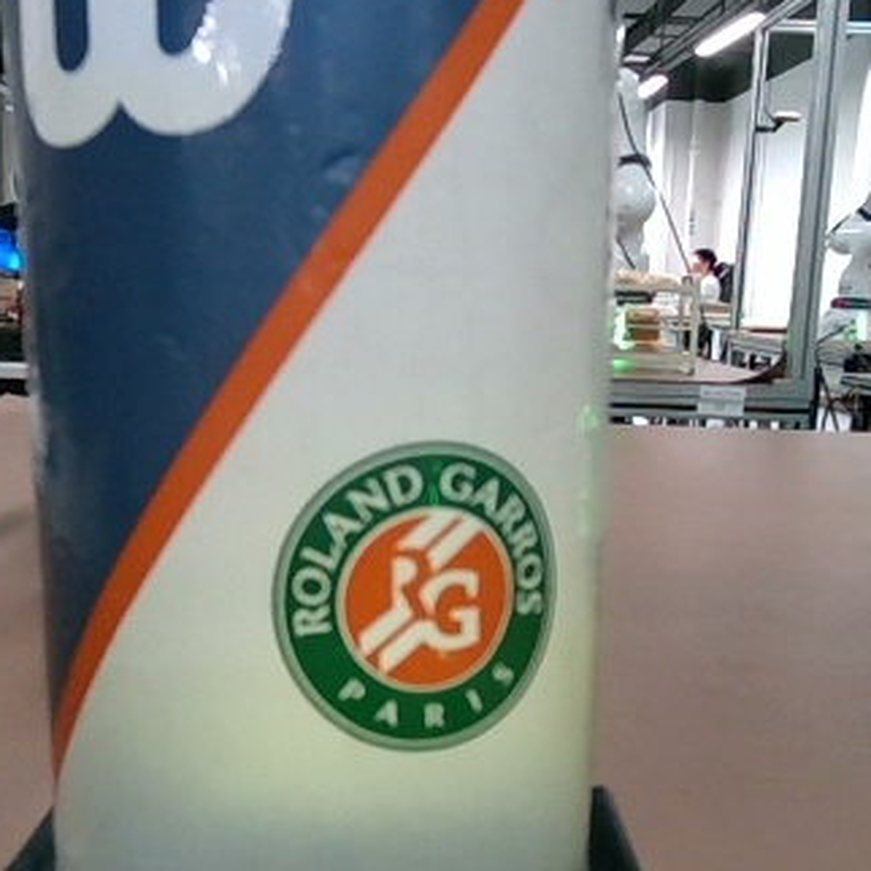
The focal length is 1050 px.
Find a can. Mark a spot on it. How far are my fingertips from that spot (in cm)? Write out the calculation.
Where the fingertips would meet: pixel (340, 867), depth ≈ 16.4 cm
Can: pixel (320, 352), depth ≈ 8.9 cm
Forward = object depth - fingertip depth = 8.9 - 16.4 = -7.5 cm
Right of the fingertips ≈ 0.3 cm
Down from the fingertips ≈ -7.2 cm
Distance = √(forward² + right² + down²) = √((-7.5)² + 0.3² + (-7.2)²) = 10.4 cm
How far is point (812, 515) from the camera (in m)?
0.75
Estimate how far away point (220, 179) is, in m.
0.09
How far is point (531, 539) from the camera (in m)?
0.10
